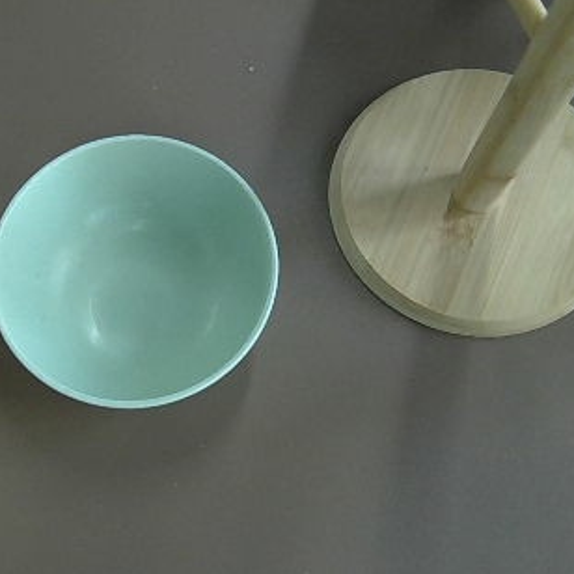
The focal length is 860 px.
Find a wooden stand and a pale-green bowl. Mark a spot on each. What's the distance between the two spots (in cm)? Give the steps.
Wooden stand: at (478, 209), depth ≈ 43.8 cm
Pale-green bowl: at (133, 271), depth ≈ 44.6 cm
Gap across the image ≈ 17.8 cm
Depth gap = 44.6 - 43.8 = 0.8 cm
Straight-line distance = √(gap across the image² + depth gap²) = √(17.8² + 0.8²) = 17.8 cm
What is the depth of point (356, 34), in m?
0.50
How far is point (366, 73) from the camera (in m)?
0.49
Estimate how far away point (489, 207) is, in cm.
44.1
